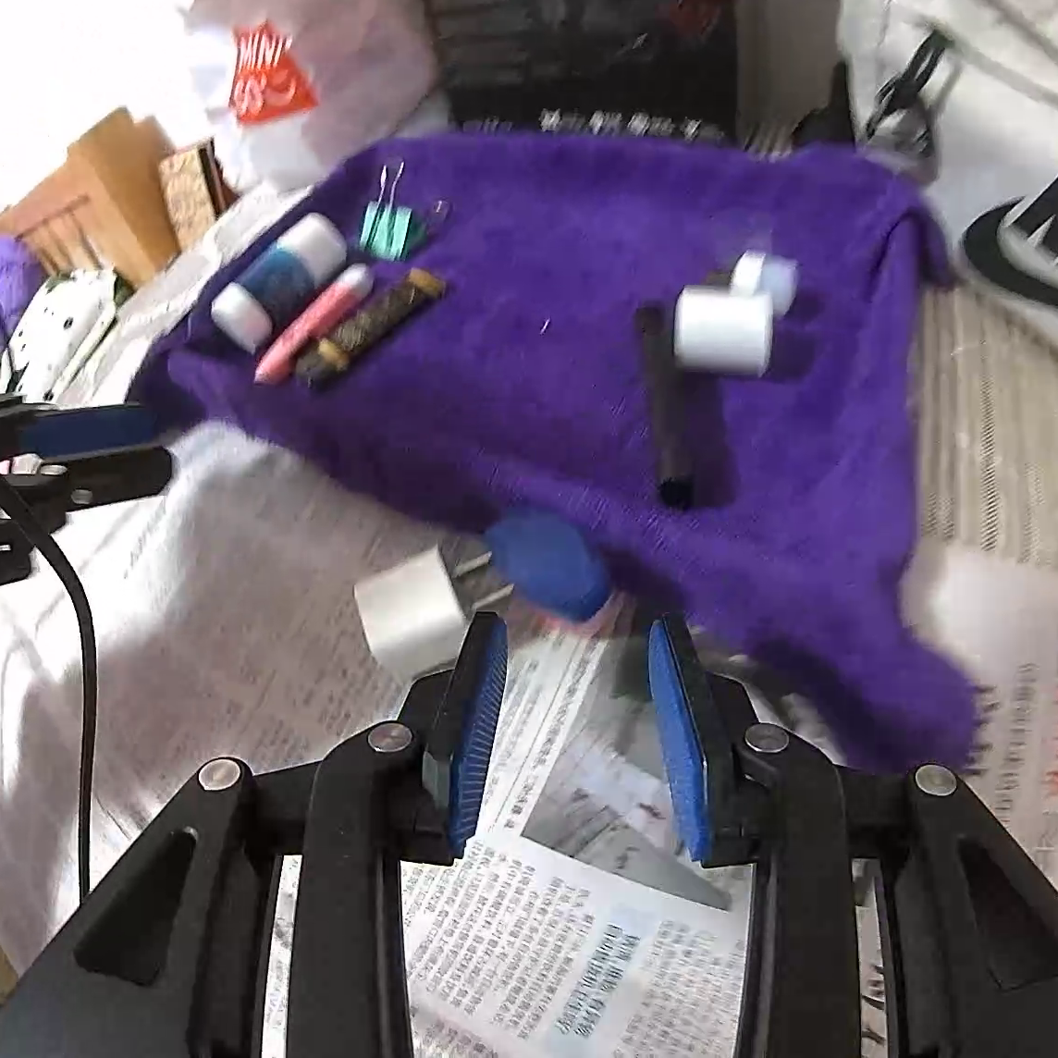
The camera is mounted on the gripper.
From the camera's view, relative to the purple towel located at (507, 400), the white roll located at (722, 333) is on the right.
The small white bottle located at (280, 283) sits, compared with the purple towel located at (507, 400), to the left in the photo.
